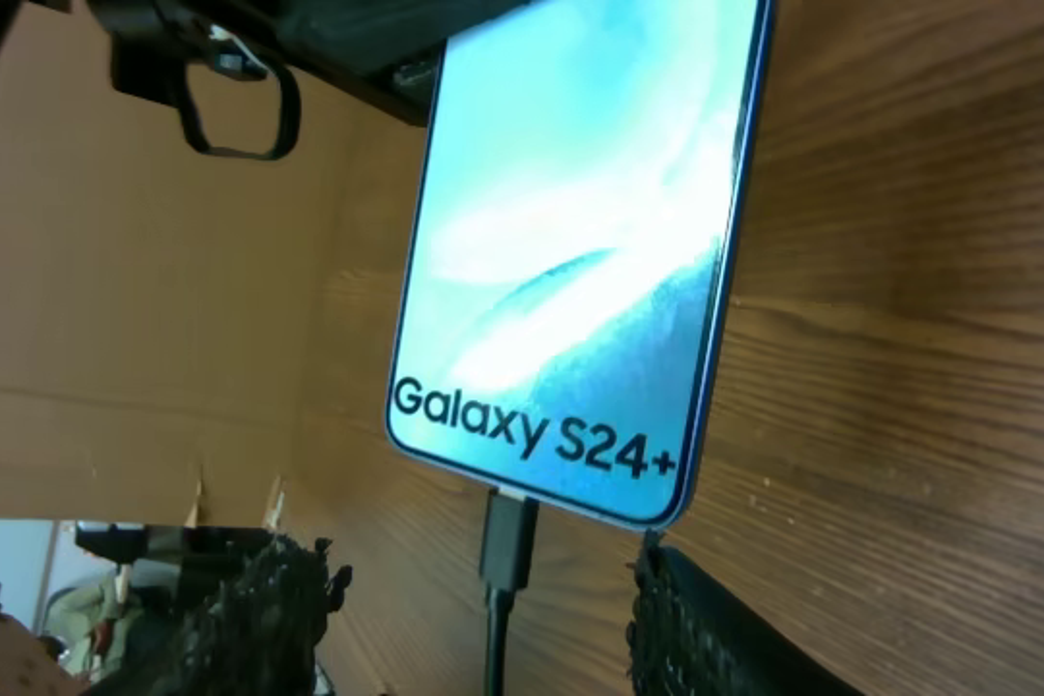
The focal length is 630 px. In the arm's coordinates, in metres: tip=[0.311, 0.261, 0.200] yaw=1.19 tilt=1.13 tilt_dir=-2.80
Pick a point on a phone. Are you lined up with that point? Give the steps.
Phone: pixel (598, 99)
Where the gripper would land if lowered straight down: (994, 563)
Offset right in the image ≈ 0.010 m, after correcting for the viewing angle (in raw pixels, the point is left of the landing spot)
Offset up in the image ≈ 0.090 m
Image right, in the arm's axes = (cos(yaw), sin(yaw)) = (cos(1.19), sin(1.19)) = (0.372, 0.928)
Image up, in the arm's axes = (-sin(yaw), cos(yaw)) = (-0.928, 0.372)
Move = offset right · image right + offset up · image up = 0.010 · (0.372, 0.928) + 0.090 · (-0.928, 0.372) = (-0.080, 0.043) m
New position = tip + move = (0.311, 0.261) + (-0.080, 0.043) = (0.231, 0.304) m
Distance to move = √((-0.080)² + 0.043²) = 0.091 m
Lined up (within 0.02 m)? 0.091 ≥ 0.02, so no
